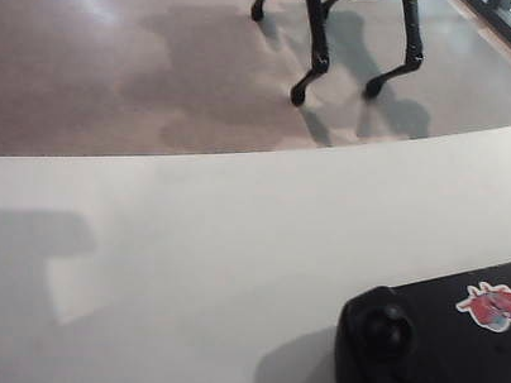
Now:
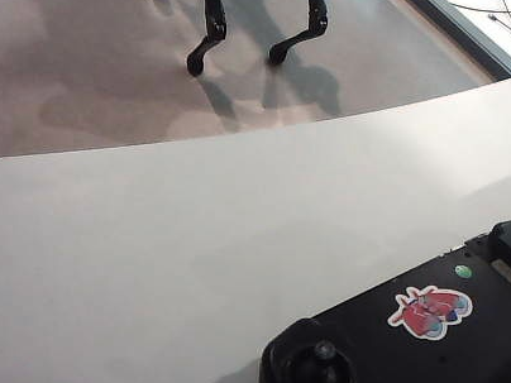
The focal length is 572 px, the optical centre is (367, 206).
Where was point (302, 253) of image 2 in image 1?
[385, 254]
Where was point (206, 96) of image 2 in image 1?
[306, 125]
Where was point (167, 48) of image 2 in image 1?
[274, 80]
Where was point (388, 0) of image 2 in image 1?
[484, 39]
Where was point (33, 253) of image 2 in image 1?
[166, 234]
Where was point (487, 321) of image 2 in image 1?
out of view
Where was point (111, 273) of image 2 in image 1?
[226, 255]
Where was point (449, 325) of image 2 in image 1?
out of view
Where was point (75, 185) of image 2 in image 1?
[201, 182]
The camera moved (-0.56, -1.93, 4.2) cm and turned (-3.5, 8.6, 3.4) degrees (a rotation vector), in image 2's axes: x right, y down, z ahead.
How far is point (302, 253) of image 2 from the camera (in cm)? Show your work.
Match in image 1: (385, 254)
Lens distortion: small
Without the rotation = (385, 254) rotated by (3.5, -8.6, -3.4) degrees = (301, 220)
Parallax in y = 220 - 253 = -33 px
Pixels from centre = 220 - 206 = 14 px
Depth = (focal length * move down - pixels from centre * move ahead) / parallax = (572 * (-1.93) - 14 * 4.2) / (-33) = (-1103.96 - 58.8) / (-33) = -1162.76 / (-33) = 35.2 cm
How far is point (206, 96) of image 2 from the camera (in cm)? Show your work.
Match in image 1: (306, 125)
Lens distortion: small
Without the rotation = (306, 125) rotated by (3.5, -8.6, -3.4) degrees = (210, 93)
Parallax in x = 210 - 206 = 4 px, too small to triangulate
Depth by eye: about 143.1 cm
